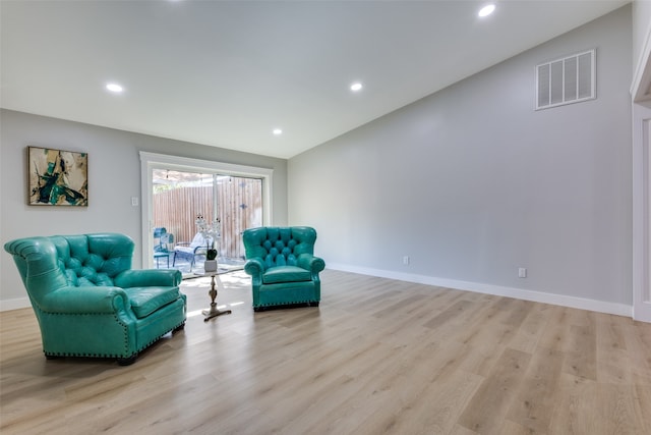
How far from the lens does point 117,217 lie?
14.1 feet

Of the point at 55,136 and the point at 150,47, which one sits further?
the point at 55,136

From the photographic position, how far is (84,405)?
1.76m

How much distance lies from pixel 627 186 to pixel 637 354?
185 cm

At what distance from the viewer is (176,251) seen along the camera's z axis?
550 centimetres

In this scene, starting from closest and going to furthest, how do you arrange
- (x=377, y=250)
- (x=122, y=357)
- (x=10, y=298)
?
1. (x=122, y=357)
2. (x=10, y=298)
3. (x=377, y=250)

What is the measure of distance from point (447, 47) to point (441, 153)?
1.54 metres

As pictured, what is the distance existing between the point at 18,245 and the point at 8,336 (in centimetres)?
131

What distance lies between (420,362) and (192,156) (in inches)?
191

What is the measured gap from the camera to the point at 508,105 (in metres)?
3.90

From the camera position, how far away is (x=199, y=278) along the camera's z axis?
521 cm

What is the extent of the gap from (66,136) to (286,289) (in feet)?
12.0

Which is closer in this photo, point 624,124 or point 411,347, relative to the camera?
point 411,347

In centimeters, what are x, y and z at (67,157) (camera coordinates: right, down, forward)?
(-349, -81, 385)

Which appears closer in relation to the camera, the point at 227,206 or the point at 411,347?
the point at 411,347

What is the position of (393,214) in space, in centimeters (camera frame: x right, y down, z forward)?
(120, -5, 505)

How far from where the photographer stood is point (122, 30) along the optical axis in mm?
2527

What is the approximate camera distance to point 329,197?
20.1 feet

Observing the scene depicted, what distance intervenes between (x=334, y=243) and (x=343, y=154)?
74.1 inches

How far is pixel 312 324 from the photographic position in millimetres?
3033

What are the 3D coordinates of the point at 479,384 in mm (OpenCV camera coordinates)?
(1048, 1134, 1936)

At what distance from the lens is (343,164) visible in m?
5.83

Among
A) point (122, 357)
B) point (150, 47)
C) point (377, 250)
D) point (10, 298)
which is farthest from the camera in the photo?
point (377, 250)
